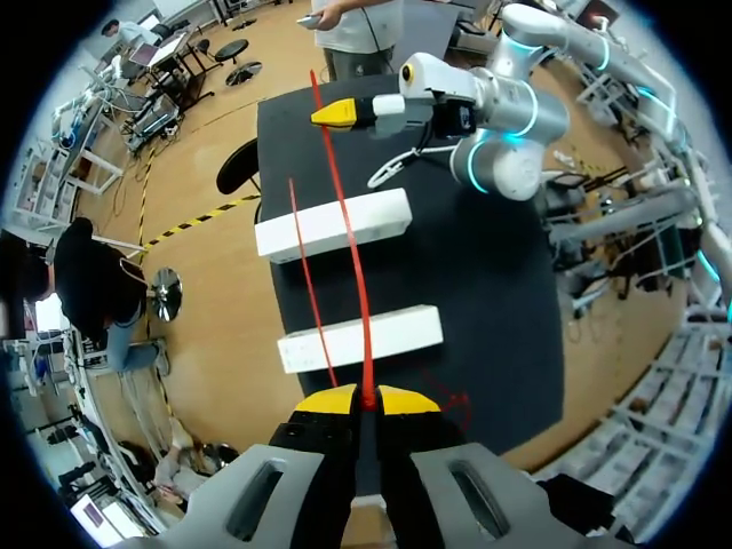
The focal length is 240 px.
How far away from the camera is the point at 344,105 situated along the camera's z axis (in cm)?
20.1

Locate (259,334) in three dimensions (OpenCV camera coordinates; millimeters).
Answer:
(-638, 297, 1255)

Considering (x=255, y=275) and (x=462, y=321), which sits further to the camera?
(x=255, y=275)

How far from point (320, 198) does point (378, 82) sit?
437 mm

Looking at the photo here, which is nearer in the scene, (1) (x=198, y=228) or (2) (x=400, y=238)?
(2) (x=400, y=238)

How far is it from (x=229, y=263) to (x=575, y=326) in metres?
2.374

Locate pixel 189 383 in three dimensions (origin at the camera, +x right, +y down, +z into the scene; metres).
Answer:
(-1.255, 0.700, 1.214)

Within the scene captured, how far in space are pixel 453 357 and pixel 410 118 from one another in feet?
1.554

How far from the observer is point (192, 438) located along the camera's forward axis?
1172 millimetres

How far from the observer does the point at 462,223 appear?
526 millimetres

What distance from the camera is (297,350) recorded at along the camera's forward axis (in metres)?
0.387

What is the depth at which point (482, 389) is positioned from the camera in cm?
50.3

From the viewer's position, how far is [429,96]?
0.643 feet

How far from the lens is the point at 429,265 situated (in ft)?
1.695

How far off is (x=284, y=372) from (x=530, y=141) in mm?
1424

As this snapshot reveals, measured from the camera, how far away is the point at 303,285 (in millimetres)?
508

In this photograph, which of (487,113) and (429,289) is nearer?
(487,113)

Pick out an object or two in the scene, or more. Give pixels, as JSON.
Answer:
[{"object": "red tape", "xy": [359, 272]}]
